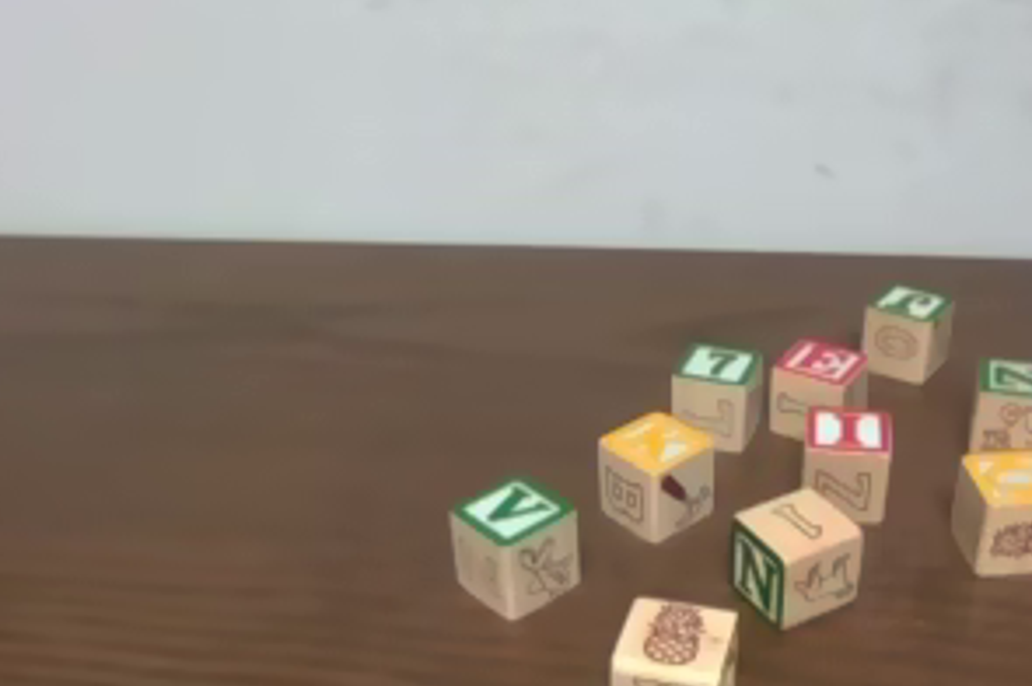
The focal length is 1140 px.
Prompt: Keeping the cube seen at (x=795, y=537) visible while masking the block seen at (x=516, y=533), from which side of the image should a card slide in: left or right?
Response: left

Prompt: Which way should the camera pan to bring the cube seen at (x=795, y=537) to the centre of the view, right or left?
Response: right

